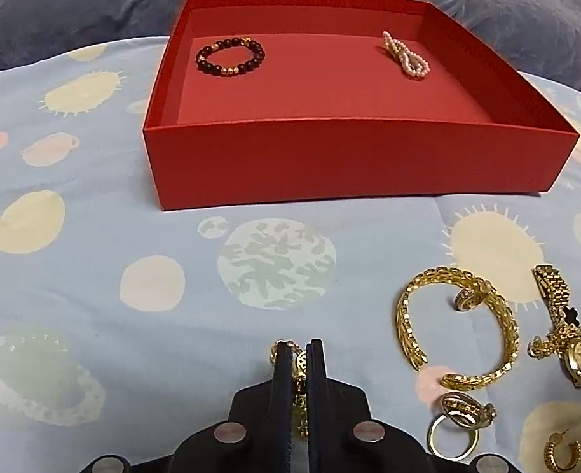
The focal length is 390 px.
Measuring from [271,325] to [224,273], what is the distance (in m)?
0.032

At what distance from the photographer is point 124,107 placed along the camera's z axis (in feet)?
0.824

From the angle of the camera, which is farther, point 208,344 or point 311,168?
point 311,168

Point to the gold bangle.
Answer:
[455,330]

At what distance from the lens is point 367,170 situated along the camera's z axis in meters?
0.190

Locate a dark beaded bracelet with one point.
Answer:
[229, 56]

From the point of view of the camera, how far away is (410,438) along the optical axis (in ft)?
0.238

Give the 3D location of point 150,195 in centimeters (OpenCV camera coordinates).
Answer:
(-7.3, -2.2, 19.6)

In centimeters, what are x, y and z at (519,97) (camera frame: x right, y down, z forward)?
(16.2, -10.2, 23.6)

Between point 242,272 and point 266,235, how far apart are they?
0.023 m

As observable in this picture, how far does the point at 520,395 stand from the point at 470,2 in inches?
33.24

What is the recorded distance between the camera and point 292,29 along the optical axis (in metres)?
0.347

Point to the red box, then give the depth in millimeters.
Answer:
(356, 161), 184 millimeters

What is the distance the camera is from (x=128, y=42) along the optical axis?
321 mm

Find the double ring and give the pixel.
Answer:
(457,419)

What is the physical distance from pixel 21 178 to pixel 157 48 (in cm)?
18.8

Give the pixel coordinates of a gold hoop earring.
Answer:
[562,454]

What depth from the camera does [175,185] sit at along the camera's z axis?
17.9 cm

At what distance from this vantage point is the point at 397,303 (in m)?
0.164

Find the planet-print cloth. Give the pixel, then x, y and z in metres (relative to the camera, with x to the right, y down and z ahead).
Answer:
[46,275], at (-0.115, 0.017, 0.160)

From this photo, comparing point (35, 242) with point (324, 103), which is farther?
point (324, 103)

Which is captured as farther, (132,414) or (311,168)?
(311,168)

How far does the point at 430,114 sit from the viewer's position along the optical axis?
0.271 meters
